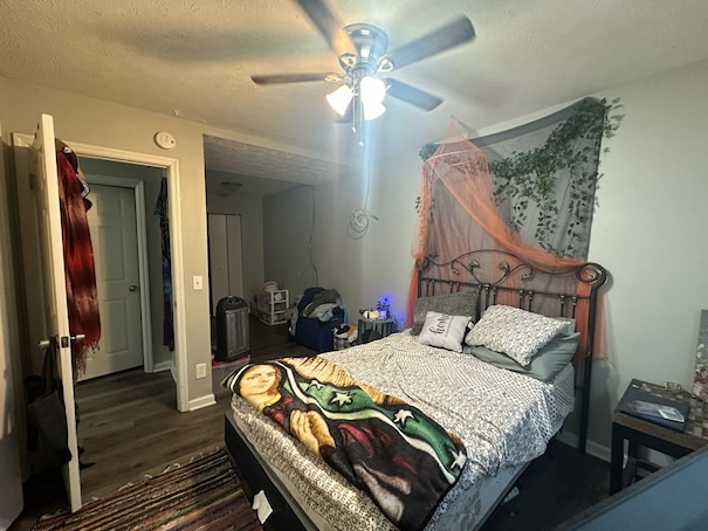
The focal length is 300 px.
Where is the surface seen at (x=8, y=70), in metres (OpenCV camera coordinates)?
(-1.98, -1.12, 1.80)

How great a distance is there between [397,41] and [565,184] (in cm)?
148

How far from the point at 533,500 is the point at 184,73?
10.4 feet

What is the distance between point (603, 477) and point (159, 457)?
283cm

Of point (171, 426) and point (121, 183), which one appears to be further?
point (121, 183)

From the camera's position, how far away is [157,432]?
2320 millimetres

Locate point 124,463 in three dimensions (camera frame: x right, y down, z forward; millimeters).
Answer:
(-1479, 1282, 1987)

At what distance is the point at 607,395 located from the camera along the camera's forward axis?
6.43ft

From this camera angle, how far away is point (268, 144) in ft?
9.62

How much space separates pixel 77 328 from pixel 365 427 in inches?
72.9

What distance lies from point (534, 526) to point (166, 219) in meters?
3.36

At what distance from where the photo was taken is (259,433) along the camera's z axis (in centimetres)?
150

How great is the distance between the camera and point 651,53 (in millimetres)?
1543

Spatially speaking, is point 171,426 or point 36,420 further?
point 171,426

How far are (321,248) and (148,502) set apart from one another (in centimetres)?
335

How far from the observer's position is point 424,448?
1083mm

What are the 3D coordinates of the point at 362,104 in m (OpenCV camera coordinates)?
(0.04, -0.82, 1.55)

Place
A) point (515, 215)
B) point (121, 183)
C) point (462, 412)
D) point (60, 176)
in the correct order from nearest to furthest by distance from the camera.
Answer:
point (462, 412)
point (60, 176)
point (515, 215)
point (121, 183)

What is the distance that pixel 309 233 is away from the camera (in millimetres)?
4819

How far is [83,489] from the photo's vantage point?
179 cm

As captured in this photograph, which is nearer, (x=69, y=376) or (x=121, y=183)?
(x=69, y=376)

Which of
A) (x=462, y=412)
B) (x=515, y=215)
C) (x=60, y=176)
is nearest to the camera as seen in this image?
(x=462, y=412)

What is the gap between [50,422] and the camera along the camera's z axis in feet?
4.94
